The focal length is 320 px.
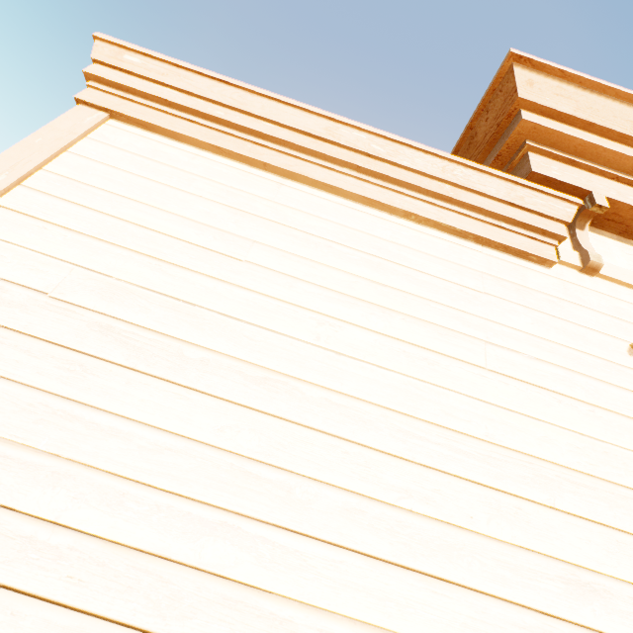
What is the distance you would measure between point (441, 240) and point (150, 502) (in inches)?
73.3

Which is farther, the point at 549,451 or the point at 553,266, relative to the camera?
the point at 553,266

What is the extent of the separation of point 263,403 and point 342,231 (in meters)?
1.04

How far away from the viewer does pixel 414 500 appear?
1.12 meters

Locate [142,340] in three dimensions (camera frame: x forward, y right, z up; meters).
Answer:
(1.23, -0.68, -0.09)

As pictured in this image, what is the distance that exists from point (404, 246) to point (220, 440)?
1.37 meters

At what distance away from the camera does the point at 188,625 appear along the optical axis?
852 millimetres

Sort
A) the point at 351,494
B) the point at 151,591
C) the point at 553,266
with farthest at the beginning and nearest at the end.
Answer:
the point at 553,266
the point at 351,494
the point at 151,591

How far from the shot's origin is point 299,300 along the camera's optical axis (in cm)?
147

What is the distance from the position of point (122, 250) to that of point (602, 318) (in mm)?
2551

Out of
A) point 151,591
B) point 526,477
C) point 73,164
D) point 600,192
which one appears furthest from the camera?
point 600,192

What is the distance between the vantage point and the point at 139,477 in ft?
3.29

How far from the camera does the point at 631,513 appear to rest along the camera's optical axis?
1240 millimetres

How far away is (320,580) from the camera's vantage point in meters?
0.95

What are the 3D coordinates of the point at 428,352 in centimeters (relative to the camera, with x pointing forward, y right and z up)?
(146, 52, -17)

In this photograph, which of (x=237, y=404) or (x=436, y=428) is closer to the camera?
(x=237, y=404)

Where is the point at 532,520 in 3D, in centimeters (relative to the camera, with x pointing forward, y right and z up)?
(116, 79, -75)

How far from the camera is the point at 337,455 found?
1.15 m

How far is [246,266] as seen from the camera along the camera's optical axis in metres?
1.52

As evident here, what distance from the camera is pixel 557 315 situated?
5.72ft

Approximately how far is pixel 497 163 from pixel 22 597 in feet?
10.8

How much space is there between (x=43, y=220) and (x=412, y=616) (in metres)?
2.09
